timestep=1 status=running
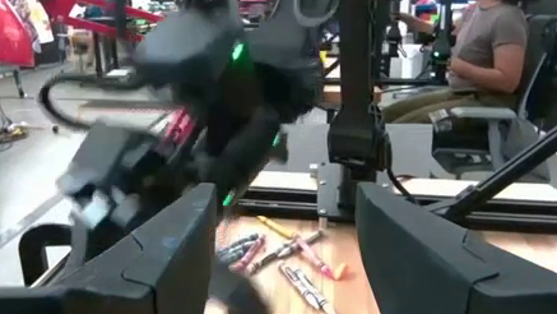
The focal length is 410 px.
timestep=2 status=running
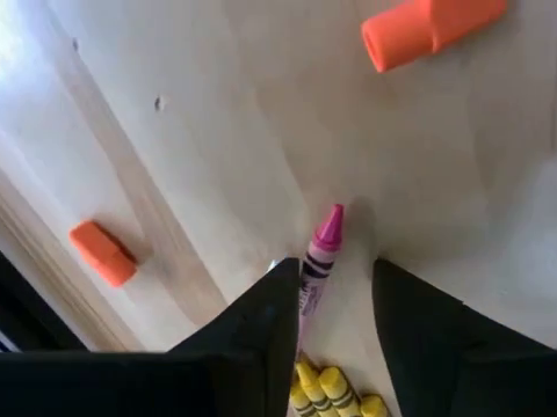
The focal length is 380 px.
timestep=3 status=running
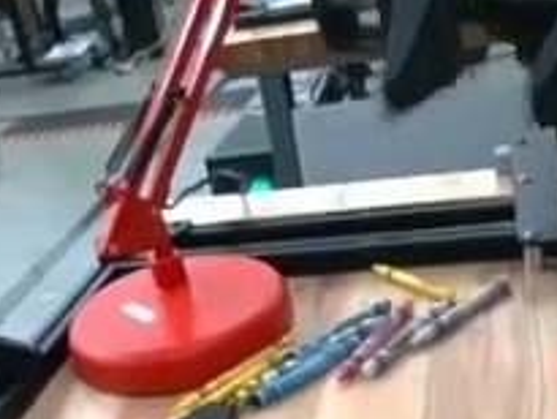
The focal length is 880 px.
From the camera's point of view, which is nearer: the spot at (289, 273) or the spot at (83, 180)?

The spot at (289, 273)

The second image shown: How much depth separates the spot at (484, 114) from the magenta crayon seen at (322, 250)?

2.6cm

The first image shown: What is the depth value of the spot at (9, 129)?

354.1cm

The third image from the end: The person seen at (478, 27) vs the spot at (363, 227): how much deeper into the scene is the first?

157.8cm

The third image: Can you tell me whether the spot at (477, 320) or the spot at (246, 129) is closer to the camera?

The spot at (477, 320)

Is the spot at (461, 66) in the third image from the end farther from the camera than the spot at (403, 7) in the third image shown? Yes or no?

Yes

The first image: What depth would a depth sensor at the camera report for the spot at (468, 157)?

168.2cm

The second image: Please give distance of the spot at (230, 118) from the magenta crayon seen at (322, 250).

4.2cm

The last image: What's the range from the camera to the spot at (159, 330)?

55.5cm

